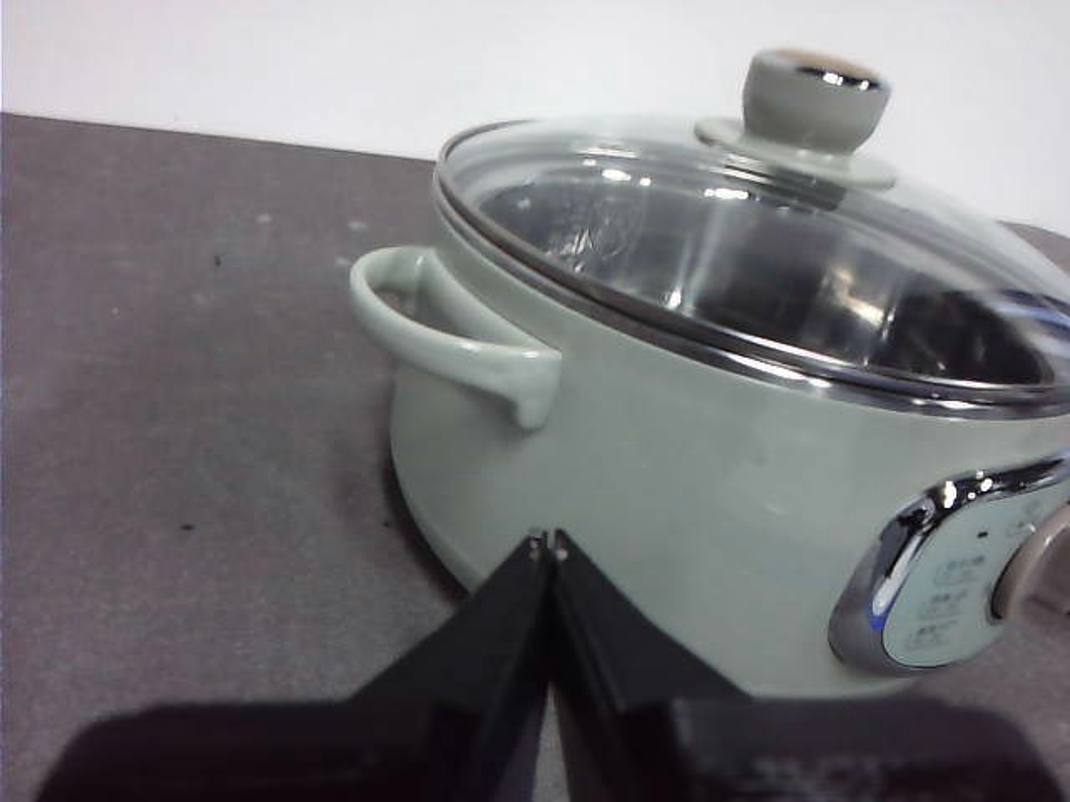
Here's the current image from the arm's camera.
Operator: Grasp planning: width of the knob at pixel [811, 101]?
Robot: Looks like 3.1 cm.
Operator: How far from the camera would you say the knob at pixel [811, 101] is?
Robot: Looks like 24.4 cm.
